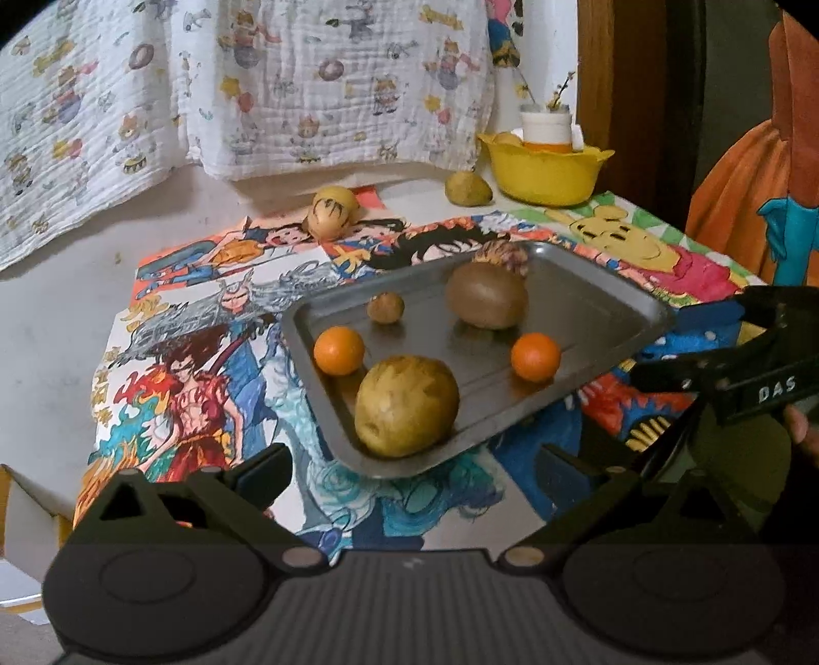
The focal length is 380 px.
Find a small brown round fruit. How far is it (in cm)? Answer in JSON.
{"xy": [385, 308], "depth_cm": 29.6}
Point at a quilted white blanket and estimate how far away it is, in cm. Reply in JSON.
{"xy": [373, 72], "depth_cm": 42.7}
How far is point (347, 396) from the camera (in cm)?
24.3
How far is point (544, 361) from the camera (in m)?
0.232
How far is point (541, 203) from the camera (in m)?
0.535
